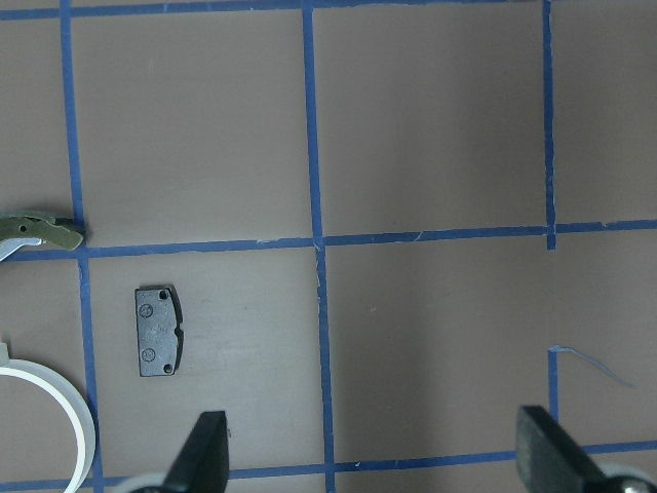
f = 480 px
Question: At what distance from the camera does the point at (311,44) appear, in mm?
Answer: About 479 millimeters

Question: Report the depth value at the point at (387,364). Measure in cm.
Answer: About 49.8 centimeters

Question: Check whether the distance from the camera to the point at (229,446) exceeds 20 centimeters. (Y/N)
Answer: Y

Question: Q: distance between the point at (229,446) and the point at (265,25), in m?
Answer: About 0.433 meters

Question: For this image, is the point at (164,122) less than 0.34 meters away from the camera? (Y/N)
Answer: N

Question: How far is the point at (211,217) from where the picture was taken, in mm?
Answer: About 485 millimeters

